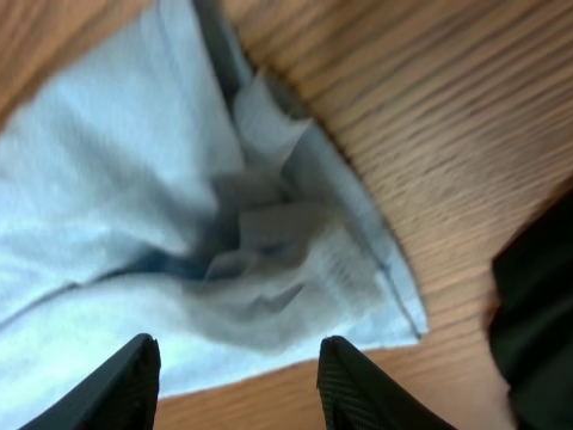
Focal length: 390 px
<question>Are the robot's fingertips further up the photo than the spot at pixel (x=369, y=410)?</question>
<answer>yes</answer>
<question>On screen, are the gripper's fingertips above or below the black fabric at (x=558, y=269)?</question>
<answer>below</answer>
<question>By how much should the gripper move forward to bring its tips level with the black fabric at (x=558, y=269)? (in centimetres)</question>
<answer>4.1</answer>
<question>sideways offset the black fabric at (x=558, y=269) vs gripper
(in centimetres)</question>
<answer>right 11.0</answer>
